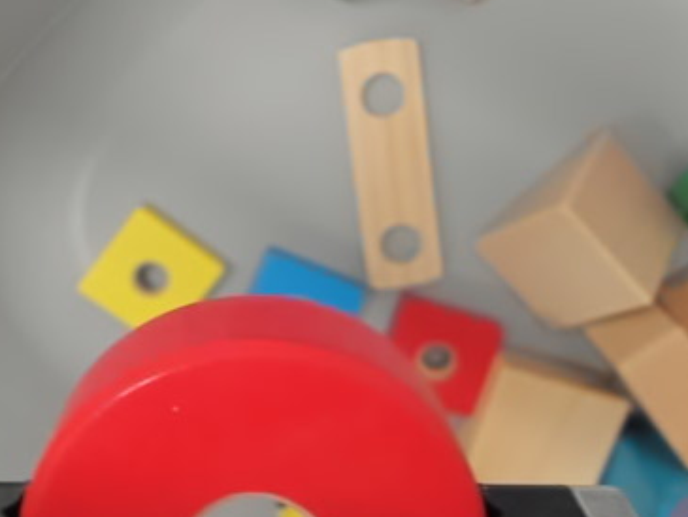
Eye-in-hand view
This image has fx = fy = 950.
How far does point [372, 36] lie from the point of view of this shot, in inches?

11.9 in

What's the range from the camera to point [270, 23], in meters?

0.299 m

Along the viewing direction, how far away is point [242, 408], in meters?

0.091 m

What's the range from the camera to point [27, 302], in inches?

12.5 in

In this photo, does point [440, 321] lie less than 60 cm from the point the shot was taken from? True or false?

True

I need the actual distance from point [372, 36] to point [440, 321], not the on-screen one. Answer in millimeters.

98 mm

